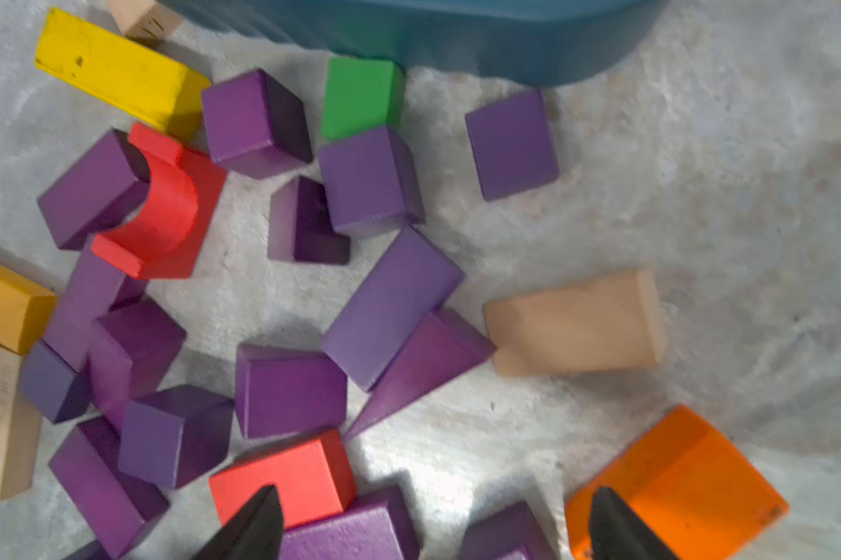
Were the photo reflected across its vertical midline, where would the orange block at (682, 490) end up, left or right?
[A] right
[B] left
[B] left
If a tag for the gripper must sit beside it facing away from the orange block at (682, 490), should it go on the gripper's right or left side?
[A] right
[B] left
[B] left
